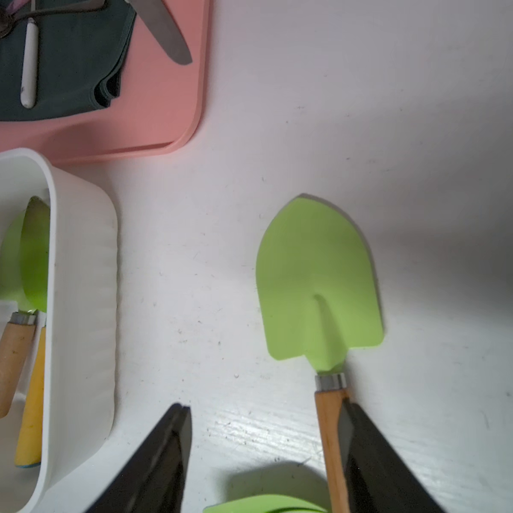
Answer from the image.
Does the shovel located at (315, 275) sit sideways between the yellow handle located at (30, 439) and the image's right edge?
Yes.
If a hook dragged the yellow handle located at (30, 439) horizontally until it reached the nearer side edge of the picture, would it move right or left?
Left.
